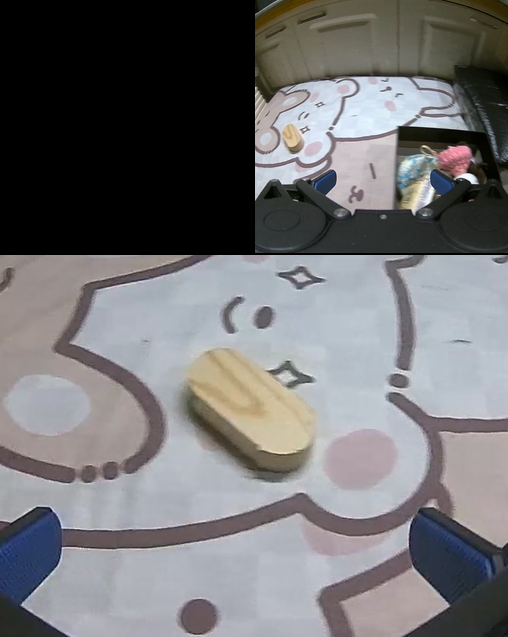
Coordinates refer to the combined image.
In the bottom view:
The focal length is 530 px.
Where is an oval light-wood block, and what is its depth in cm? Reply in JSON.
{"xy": [251, 414], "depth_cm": 31.7}
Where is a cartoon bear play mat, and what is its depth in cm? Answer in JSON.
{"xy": [483, 296], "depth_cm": 41.6}
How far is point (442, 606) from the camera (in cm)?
26.9
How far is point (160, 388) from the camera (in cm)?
35.1
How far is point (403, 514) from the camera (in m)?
0.304
